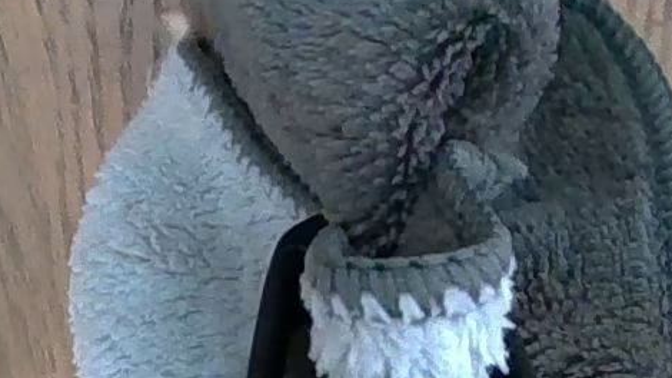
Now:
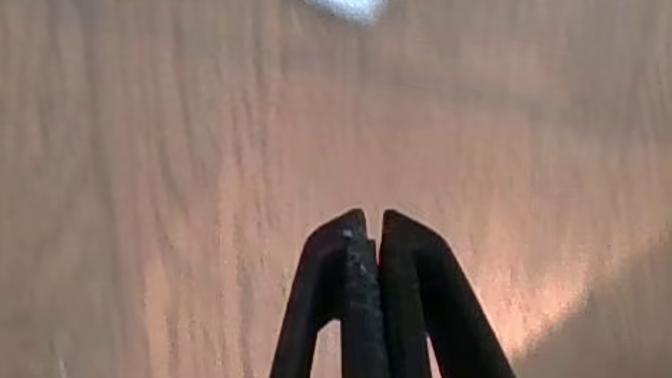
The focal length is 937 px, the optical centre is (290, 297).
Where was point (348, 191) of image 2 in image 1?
out of view
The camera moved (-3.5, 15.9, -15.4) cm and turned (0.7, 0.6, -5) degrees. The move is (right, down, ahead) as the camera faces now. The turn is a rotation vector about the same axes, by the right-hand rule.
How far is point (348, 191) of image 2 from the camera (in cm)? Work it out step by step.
In image 1: out of view, so can't triangulate
Estimated depth ≈ 45.6 cm
